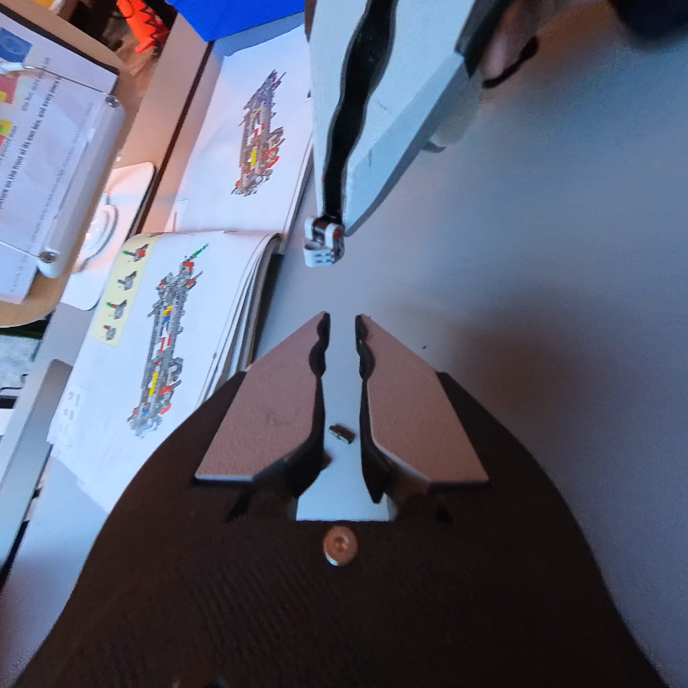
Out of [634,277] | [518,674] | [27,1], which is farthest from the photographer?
[27,1]

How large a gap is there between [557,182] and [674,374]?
109mm

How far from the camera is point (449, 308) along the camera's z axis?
0.167 metres

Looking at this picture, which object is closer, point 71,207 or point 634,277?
point 634,277

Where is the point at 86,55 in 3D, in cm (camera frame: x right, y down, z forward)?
(-28.8, -32.2, 32.2)

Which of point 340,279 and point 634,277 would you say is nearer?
point 634,277

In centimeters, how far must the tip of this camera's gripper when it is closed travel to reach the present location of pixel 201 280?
17.0

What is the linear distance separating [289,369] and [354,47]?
11.4cm

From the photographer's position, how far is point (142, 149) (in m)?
0.443

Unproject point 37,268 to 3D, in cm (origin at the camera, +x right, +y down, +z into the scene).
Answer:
(-30.7, -7.6, 28.9)

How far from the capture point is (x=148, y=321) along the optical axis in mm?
273

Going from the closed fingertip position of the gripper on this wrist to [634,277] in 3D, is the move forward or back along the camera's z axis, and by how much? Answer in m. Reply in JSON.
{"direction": "back", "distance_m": 0.021}

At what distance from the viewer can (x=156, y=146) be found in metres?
0.422

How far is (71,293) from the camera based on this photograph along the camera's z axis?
425mm

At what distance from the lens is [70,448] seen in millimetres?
272

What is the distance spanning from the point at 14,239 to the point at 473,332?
419mm

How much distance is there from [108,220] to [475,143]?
0.484 m

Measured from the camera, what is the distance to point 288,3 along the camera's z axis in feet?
1.053

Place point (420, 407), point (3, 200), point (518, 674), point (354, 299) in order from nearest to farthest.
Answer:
point (518, 674) < point (420, 407) < point (354, 299) < point (3, 200)

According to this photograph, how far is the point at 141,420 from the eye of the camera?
241 mm

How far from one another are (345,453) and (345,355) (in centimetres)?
6.0

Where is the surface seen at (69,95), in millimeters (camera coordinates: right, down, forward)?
(-294, -266, 309)

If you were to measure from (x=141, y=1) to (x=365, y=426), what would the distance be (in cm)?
283.9

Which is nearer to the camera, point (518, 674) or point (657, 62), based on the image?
point (518, 674)

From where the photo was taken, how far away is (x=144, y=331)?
0.272m

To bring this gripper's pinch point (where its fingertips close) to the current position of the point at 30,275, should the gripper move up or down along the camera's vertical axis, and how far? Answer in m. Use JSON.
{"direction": "up", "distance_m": 0.052}

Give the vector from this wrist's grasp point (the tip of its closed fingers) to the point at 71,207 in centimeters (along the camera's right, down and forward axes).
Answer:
(-27.7, -12.4, 14.1)
